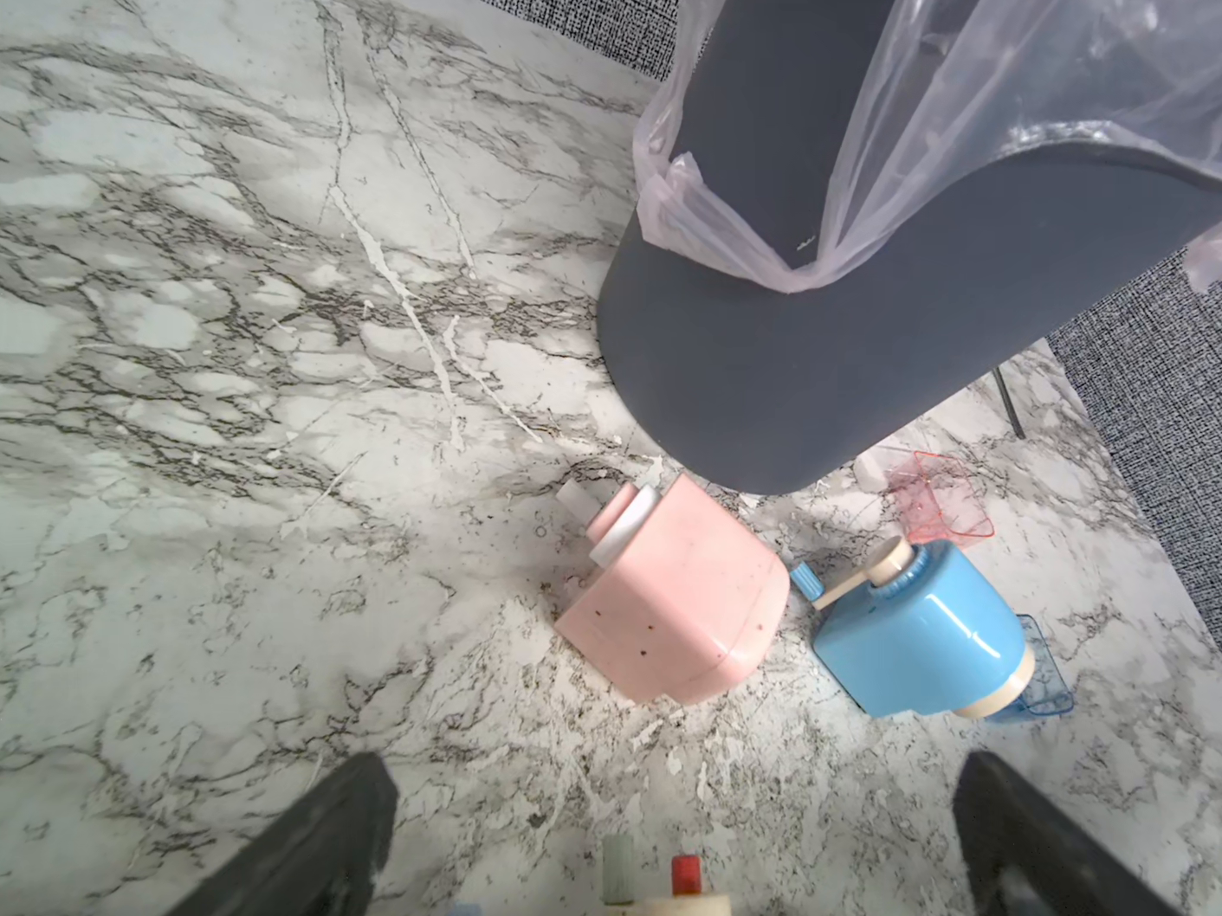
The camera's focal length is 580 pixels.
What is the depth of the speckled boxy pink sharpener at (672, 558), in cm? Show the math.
True span: about 7.9 cm
Edges: (668, 697), (675, 477)
Apparent span = sqrt((675 - 668)^2 + (697 - 477)^2) = 220 px
Depth = focal length * true span / apparent span = 580 * 7.9 / 220 = 20.8 cm
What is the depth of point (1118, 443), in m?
0.677
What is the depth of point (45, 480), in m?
0.187
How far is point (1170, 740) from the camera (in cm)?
43.3
